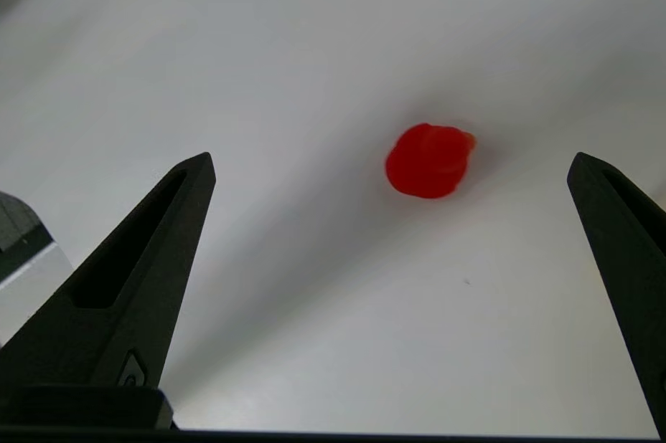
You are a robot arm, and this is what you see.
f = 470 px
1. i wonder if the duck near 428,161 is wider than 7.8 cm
Nope.
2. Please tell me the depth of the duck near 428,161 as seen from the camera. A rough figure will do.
Looks like 30 cm.
